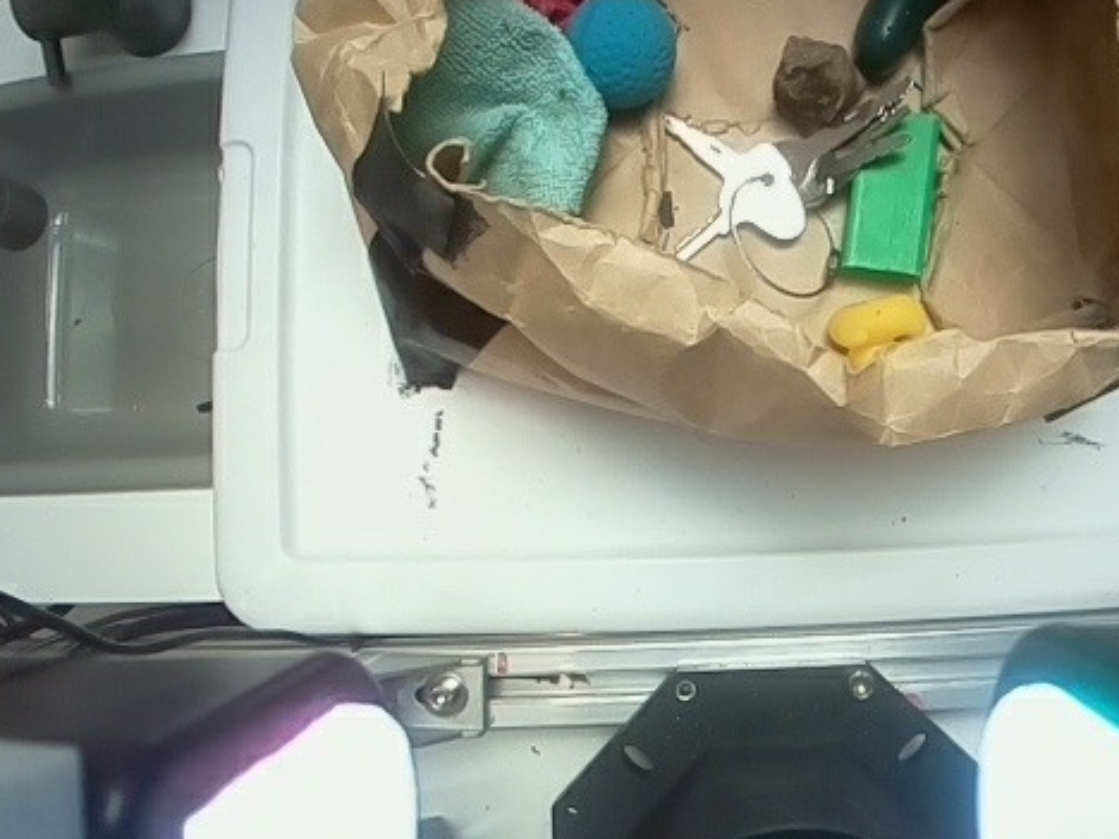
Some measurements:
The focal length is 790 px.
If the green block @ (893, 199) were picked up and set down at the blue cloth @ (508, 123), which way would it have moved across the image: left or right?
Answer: Left
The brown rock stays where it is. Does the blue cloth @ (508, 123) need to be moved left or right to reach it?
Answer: Right
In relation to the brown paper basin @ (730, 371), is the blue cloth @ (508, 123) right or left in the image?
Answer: Left
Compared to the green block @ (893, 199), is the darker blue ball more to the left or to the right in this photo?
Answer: Left
